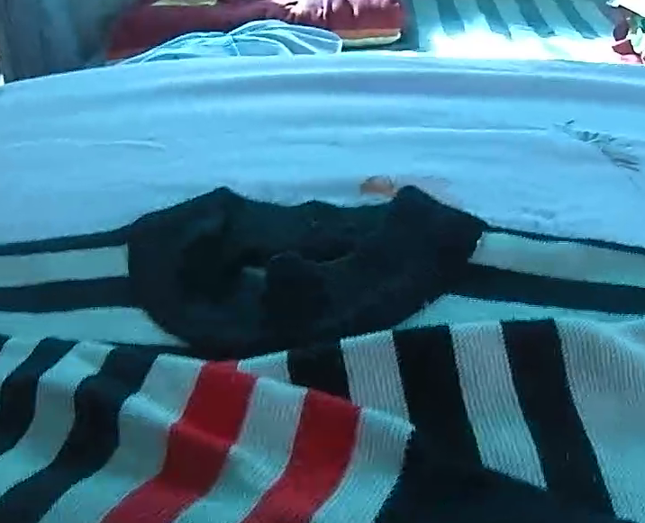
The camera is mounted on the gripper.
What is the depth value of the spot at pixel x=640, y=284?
Approx. 26 cm
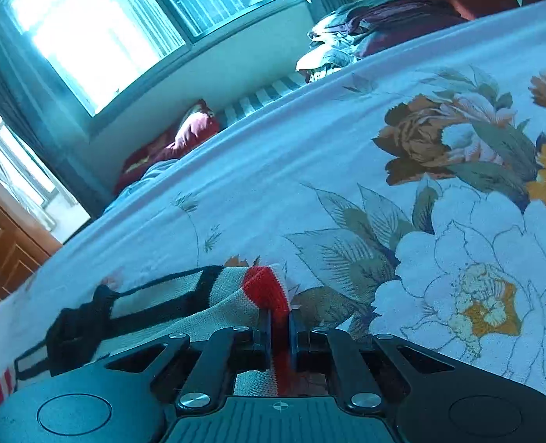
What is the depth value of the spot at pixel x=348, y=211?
Approx. 19 cm
